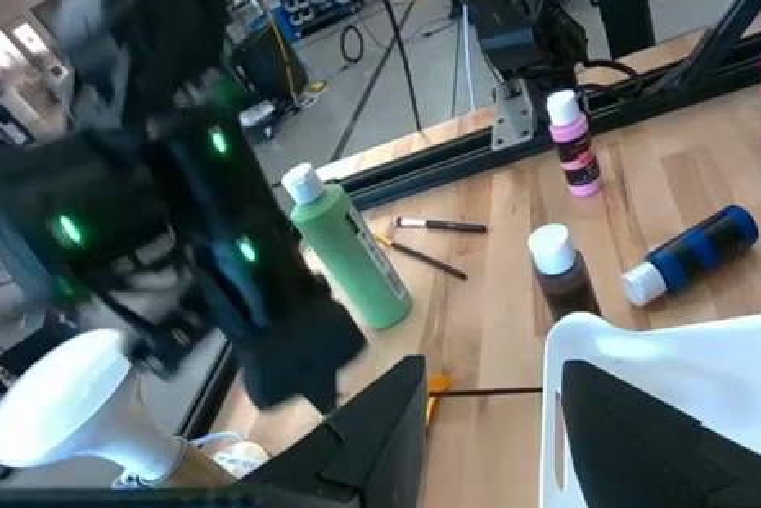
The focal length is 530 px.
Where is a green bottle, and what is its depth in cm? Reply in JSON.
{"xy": [328, 218], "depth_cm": 42.2}
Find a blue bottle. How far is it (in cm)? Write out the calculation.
Pixel: (709, 246)
Edge pixels: (627, 296), (752, 218)
Apparent span = √((752 - 627)² + (296 - 218)²) = 147 px
Actual span ≈ 10.3 cm
Depth = focal length × actual span / apparent span = 530 × 10.3 / 147 = 37.1 cm
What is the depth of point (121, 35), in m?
0.23
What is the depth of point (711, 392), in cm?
31.4
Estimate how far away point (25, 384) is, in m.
0.32
